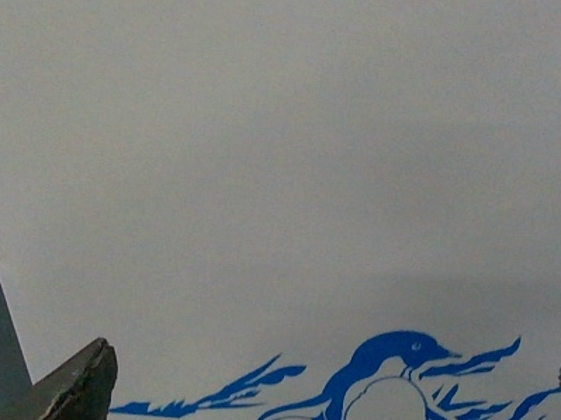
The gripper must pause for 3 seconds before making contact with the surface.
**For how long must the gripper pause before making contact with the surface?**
3 seconds

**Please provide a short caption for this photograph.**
A blue bird design with leafy flourishes decorates a pale surface close to the camera.

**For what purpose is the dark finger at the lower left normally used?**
Gripping and holding objects

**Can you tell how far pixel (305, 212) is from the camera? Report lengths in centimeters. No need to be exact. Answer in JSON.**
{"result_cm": 23}

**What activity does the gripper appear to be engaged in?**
Approaching a pale, decorated surface

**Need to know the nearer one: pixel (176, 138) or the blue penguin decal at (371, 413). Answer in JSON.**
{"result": "pixel (176, 138)"}

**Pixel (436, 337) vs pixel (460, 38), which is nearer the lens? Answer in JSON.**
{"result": "pixel (460, 38)"}

